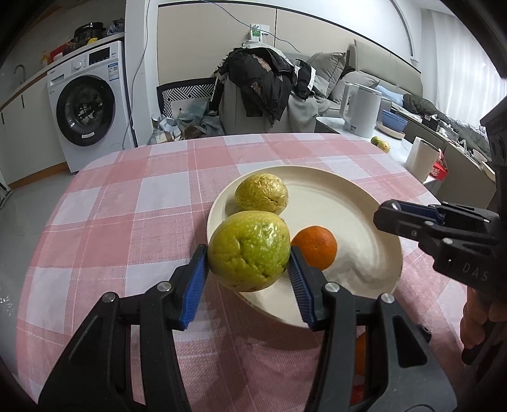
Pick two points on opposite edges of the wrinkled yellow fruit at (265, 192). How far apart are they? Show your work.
Physical size ≈ 5.1 cm
Endpoints: (236, 189), (288, 195)
Size in pixels = sqrt((288 - 236)^2 + (195 - 189)^2) = 52 px
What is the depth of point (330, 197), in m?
0.24
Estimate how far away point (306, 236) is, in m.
0.15
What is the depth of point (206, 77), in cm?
143.1
